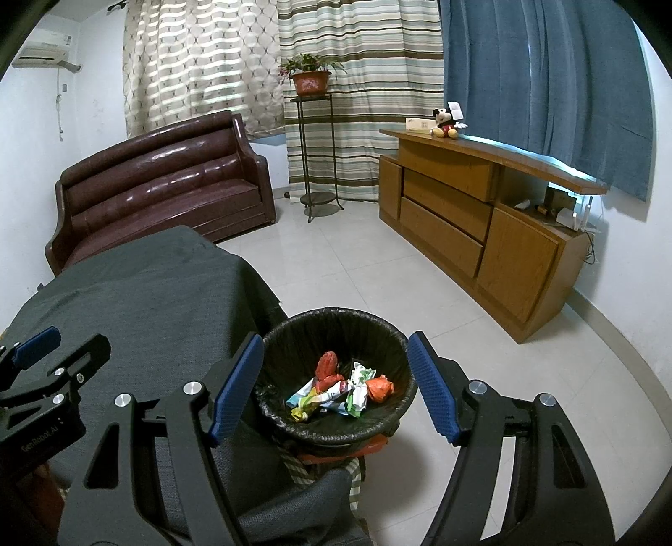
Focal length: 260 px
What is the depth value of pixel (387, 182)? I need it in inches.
61.1 in
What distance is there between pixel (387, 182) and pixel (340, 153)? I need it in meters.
0.598 m
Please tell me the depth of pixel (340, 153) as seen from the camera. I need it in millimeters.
1913 mm
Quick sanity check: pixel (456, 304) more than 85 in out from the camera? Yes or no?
no
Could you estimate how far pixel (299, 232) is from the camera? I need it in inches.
69.3 in
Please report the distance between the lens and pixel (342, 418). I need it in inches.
14.0 in
